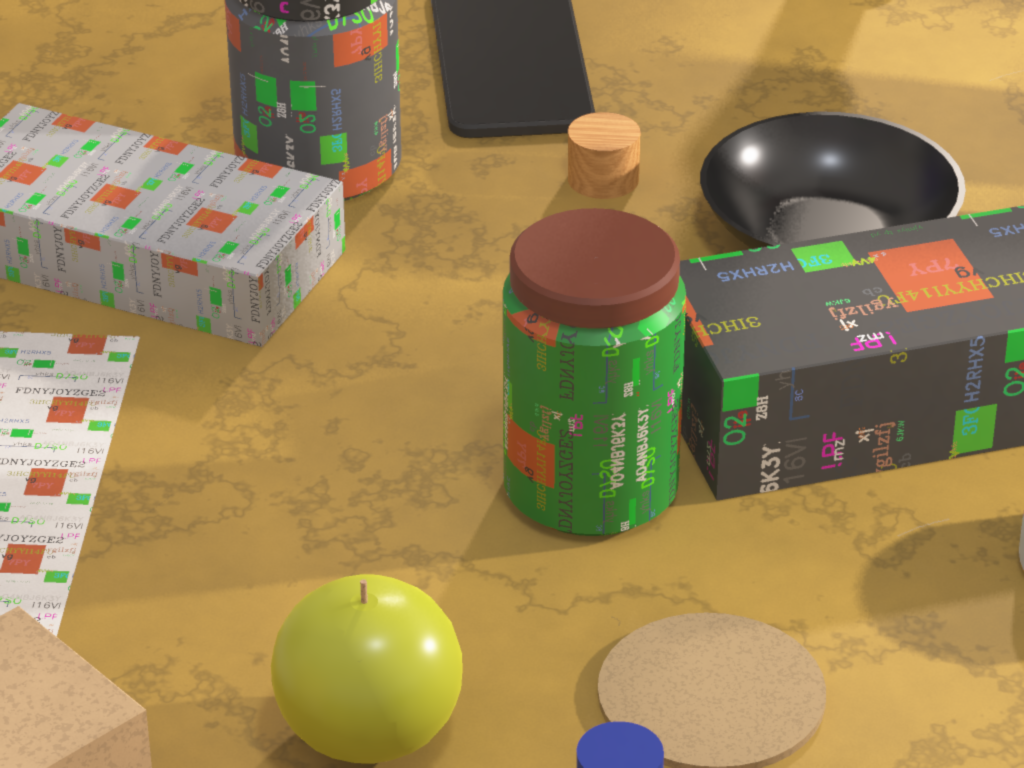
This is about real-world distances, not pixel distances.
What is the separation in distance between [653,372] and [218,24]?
1.616 feet

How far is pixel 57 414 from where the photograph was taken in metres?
1.403

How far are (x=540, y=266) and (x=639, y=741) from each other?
0.882 ft

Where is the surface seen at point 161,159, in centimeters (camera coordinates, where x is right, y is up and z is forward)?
(-16.9, 10.8, 149.9)

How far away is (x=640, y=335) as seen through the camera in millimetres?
1270

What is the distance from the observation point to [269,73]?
149.5 cm

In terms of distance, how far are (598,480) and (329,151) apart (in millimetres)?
288

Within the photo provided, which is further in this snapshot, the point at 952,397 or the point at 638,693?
the point at 952,397

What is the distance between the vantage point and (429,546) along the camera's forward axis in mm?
1328

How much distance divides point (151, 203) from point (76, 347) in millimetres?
79

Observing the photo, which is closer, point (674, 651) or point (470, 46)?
point (674, 651)

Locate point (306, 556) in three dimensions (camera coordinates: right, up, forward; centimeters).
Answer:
(-8.7, -7.3, 132.3)

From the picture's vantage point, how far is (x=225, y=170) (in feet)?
4.892

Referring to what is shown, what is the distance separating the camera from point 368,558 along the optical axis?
1.322m

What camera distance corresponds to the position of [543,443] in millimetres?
1304

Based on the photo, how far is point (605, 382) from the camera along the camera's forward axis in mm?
1278
